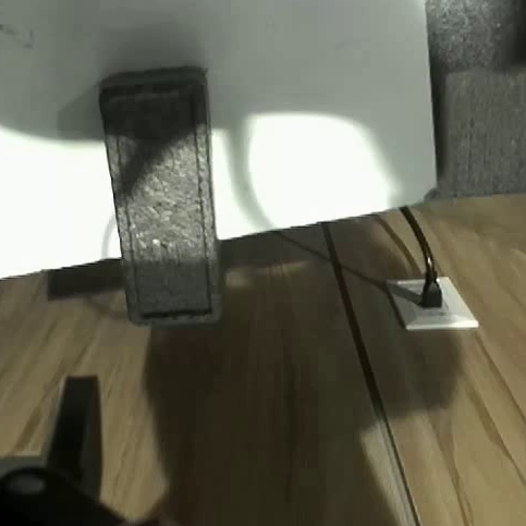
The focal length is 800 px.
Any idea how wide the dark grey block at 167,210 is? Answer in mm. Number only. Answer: 48
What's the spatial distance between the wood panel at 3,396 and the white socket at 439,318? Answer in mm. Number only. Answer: 522
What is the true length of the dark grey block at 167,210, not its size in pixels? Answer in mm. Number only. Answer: 126
